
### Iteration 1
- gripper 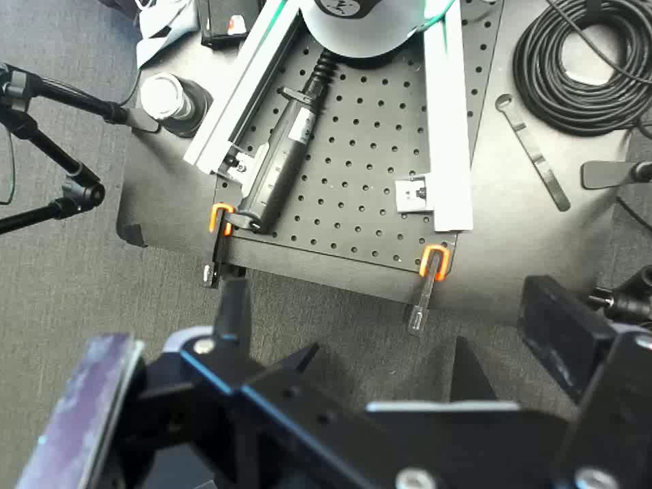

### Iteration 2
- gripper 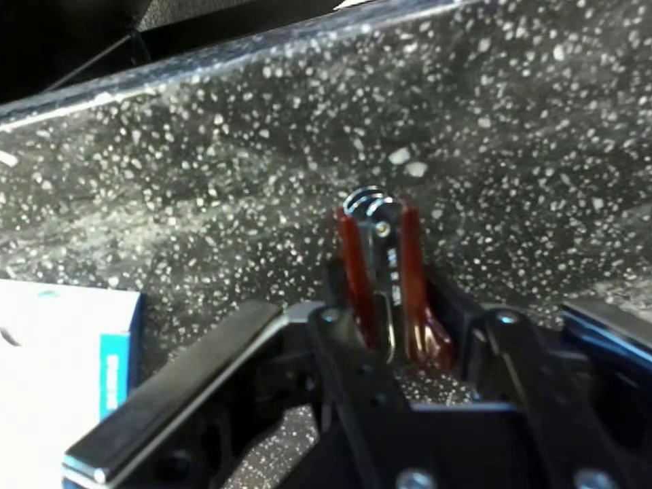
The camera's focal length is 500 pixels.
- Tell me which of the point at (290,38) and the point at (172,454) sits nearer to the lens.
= point at (172,454)
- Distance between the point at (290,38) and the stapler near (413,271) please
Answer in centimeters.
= 7.3
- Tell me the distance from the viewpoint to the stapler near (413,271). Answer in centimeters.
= 14.6
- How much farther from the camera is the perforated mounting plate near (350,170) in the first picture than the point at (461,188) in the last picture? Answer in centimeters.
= 42.9
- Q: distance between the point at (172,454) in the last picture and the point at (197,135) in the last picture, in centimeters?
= 8.8
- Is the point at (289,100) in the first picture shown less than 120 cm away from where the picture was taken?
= Yes.
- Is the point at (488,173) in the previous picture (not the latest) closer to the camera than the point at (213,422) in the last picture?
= No.
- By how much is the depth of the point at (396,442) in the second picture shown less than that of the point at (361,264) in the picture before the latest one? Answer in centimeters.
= 52.0
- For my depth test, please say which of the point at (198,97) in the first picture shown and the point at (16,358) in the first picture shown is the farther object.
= point at (16,358) in the first picture shown
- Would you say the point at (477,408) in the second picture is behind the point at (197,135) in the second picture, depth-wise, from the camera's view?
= No.
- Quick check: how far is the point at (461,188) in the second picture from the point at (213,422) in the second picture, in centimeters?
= 10.5
